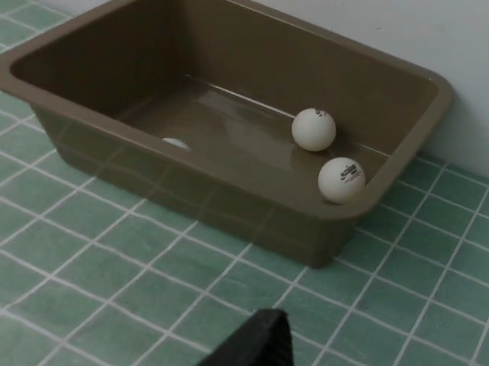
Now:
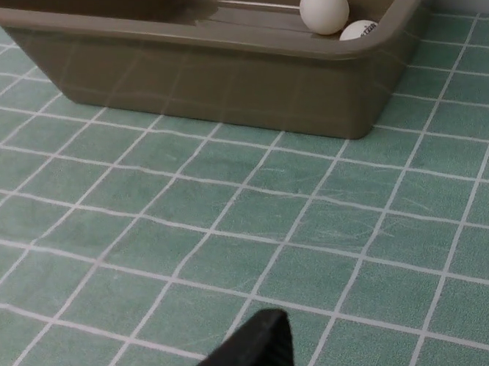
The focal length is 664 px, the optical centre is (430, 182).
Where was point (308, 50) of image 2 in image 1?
[292, 207]
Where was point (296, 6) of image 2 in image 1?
[288, 118]
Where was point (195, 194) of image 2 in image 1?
[161, 291]
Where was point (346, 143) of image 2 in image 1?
[305, 269]
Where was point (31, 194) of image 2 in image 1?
[12, 253]
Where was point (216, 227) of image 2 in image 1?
[174, 330]
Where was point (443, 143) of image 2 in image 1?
[389, 290]
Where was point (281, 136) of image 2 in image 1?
[249, 247]
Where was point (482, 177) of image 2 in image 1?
[414, 334]
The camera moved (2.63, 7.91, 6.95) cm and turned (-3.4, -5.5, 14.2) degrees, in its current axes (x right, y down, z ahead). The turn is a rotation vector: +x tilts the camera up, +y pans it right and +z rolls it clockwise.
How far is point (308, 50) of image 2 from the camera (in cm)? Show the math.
In image 1: (292, 207)
Lens distortion: small
Without the rotation = (292, 207) rotated by (3.4, 5.5, -14.2) degrees = (362, 193)
Disparity in y = 193 − 50 = 143 px
Pixels from centre = 193 − 182 = 11 px
Depth = (focal length × move down − pixels from centre × move ahead) ÷ disparity = (664 × 7.91 − 11 × 6.95) ÷ 143 = (5252.24 − 76.45) ÷ 143 = 5175.79 ÷ 143 = 36.2 cm
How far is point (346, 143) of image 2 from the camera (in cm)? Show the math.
In image 1: (305, 269)
Lens distortion: small
Without the rotation = (305, 269) rotated by (3.4, 5.5, -14.2) degrees = (390, 248)
Disparity in y = 248 − 143 = 105 px
Pixels from centre = 248 − 182 = 66 px
Depth = (focal length × move down − pixels from centre × move ahead) ÷ disparity = (664 × 7.91 − 66 × 6.95) ÷ 105 = (5252.24 − 458.7) ÷ 105 = 4793.54 ÷ 105 = 45.7 cm
